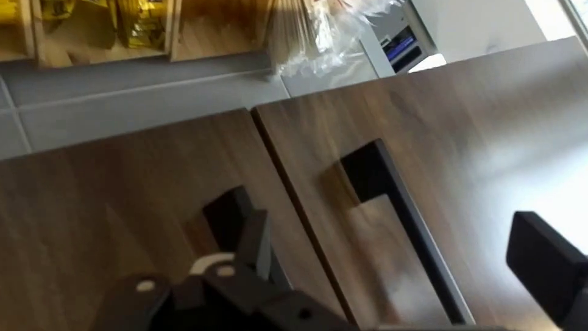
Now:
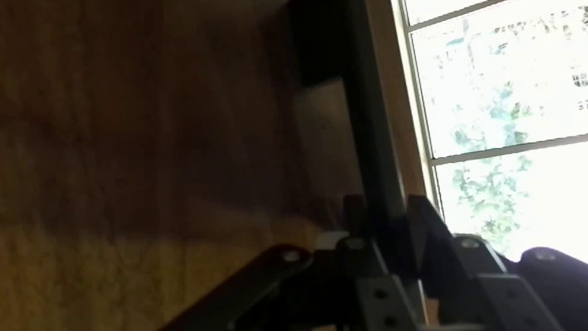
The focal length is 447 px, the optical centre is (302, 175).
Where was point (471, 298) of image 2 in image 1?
on the gripper
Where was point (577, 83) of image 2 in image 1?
out of view
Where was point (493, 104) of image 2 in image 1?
out of view
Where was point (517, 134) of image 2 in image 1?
out of view
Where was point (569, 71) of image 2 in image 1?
out of view
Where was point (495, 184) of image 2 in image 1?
out of view
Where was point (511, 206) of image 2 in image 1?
out of view
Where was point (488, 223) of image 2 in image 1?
out of view
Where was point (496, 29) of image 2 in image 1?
out of view
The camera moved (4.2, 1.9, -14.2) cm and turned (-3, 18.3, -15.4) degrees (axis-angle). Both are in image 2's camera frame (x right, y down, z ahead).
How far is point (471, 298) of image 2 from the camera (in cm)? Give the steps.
Same point in image 1: it moves with the camera, so can't triangulate
Estimated depth: about 10.4 cm
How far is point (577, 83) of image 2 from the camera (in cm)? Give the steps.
Same point in image 1: out of view, so can't triangulate
Estimated depth: about 234.7 cm
